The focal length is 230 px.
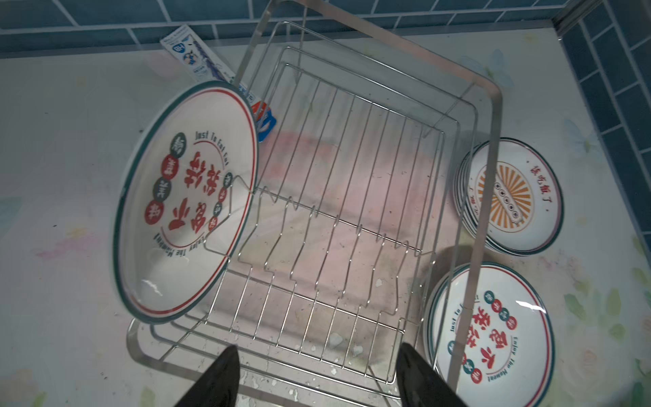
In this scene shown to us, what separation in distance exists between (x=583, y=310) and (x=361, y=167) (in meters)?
0.448

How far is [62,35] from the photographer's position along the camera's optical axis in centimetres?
33.5

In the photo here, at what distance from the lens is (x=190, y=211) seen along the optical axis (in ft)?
0.647

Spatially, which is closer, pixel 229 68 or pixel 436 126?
pixel 229 68

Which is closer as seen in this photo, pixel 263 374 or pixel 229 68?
pixel 263 374

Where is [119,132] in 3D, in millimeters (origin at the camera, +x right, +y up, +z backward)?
(-278, 119, -322)

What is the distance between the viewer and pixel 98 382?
272mm

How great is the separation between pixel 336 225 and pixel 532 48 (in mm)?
556

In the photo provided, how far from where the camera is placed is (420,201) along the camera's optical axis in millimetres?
376

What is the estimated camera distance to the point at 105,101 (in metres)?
0.327

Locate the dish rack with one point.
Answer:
(493, 140)

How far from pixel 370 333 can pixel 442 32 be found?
538 millimetres

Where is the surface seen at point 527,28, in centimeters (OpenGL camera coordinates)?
(44.4, 38.1, -48.4)

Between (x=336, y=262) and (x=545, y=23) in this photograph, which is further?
(x=545, y=23)

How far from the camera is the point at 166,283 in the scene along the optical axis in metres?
0.188

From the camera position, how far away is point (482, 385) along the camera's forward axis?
1.083 ft

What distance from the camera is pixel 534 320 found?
346 millimetres

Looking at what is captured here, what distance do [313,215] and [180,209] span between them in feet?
0.627
